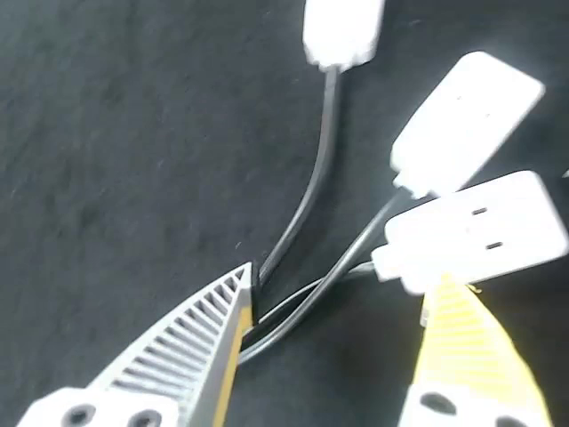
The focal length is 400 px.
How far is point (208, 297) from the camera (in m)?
0.113
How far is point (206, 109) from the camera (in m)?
0.195
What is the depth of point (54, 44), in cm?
22.6
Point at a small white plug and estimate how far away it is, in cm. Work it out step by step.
Location: (340, 27)
Edge pixels: (303, 35), (377, 35)
Apparent size = 377 - 303 = 74 px
Real size ≈ 3.2 cm
Distance from the camera = focal length * real size / apparent size = 400 * 3.2 / 74 = 17.3 cm
